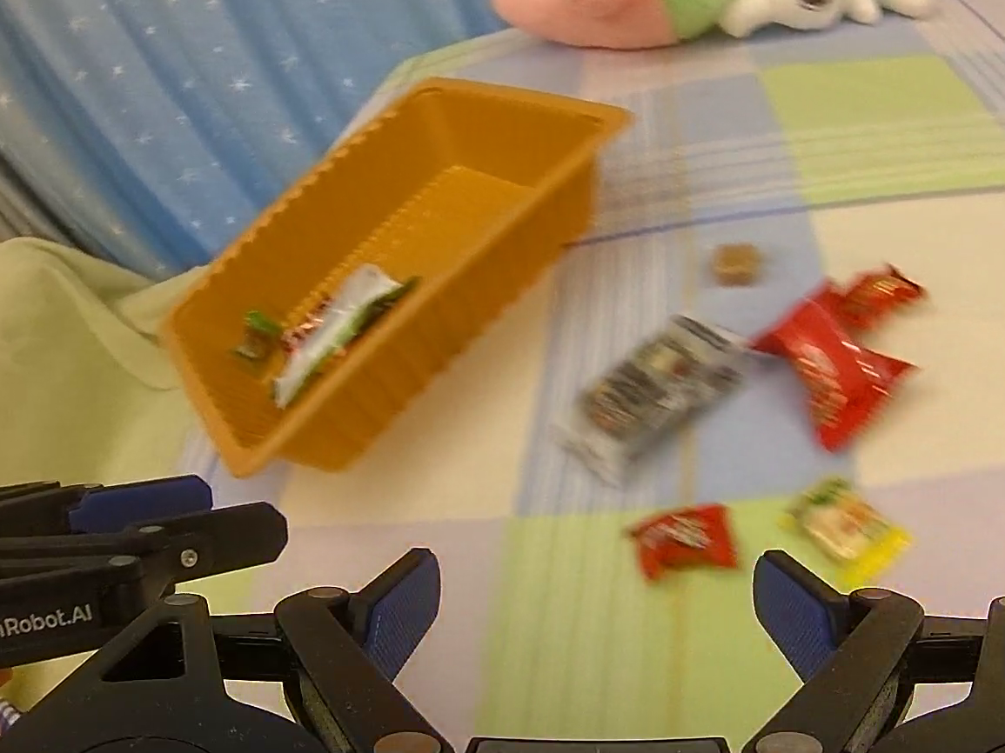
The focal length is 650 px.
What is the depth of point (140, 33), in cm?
71.0
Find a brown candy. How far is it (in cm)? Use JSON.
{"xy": [737, 261], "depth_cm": 31.7}
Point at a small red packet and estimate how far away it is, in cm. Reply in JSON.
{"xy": [680, 539], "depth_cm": 23.4}
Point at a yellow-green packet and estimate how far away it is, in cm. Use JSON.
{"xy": [846, 529], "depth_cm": 22.1}
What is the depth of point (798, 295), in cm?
30.5
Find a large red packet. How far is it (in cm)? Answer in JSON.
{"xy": [843, 360], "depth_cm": 24.4}
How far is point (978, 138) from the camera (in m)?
0.33
